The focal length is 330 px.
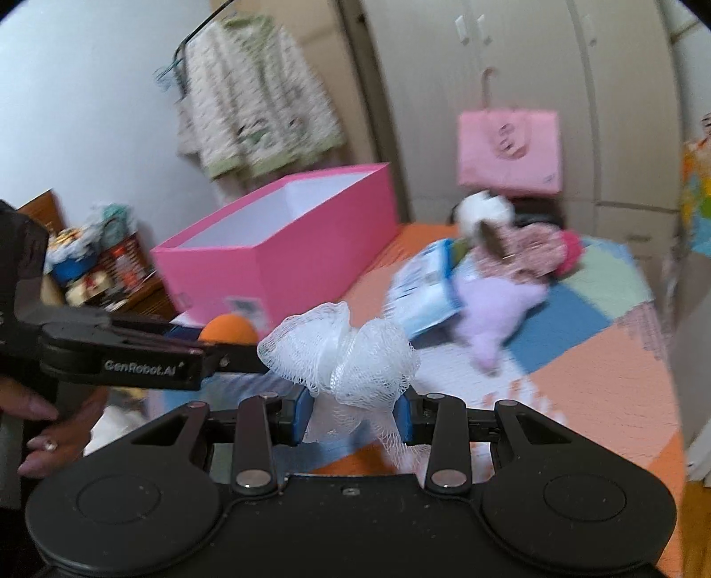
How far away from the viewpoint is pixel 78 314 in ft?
0.48

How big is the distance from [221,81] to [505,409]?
1186mm

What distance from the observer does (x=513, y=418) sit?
7.7 centimetres

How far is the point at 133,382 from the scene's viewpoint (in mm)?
118

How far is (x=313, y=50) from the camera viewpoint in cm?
106.5

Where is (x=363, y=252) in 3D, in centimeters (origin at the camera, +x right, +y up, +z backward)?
(1.7, 7.0, -41.2)

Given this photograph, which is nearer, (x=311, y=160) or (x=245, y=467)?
(x=245, y=467)

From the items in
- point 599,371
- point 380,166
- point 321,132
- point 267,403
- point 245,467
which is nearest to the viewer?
point 245,467

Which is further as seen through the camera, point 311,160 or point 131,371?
point 311,160

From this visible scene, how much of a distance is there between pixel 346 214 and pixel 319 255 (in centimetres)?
6.8

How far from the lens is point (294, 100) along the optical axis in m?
1.07

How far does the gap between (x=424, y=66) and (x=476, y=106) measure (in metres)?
0.22

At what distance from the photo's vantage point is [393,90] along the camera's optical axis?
3.165ft

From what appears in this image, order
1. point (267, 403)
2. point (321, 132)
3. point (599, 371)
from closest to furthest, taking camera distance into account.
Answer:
point (267, 403)
point (599, 371)
point (321, 132)

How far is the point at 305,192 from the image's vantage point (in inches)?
21.47

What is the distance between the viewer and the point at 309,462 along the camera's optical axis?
0.653 ft

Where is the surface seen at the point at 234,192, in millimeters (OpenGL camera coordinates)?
(-400, 402, -1059)

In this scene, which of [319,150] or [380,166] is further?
[319,150]

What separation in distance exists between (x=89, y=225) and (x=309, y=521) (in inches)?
57.84

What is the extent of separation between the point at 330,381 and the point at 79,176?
1.58m

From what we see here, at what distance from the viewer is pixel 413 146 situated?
105.6cm

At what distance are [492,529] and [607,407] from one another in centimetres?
20.1

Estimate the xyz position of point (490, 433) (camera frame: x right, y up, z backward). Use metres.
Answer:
(0.039, -0.034, -0.081)
